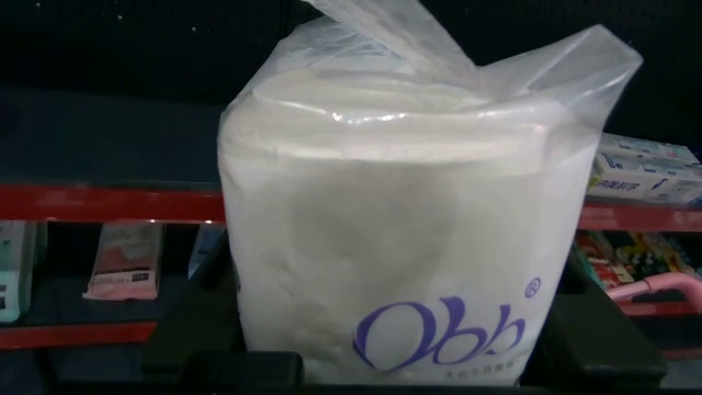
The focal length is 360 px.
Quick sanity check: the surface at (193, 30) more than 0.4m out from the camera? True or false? True
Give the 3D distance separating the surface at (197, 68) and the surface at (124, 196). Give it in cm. 21.6cm
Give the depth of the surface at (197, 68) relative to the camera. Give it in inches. 19.1in
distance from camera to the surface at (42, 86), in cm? 41.8cm
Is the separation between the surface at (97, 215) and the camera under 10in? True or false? False
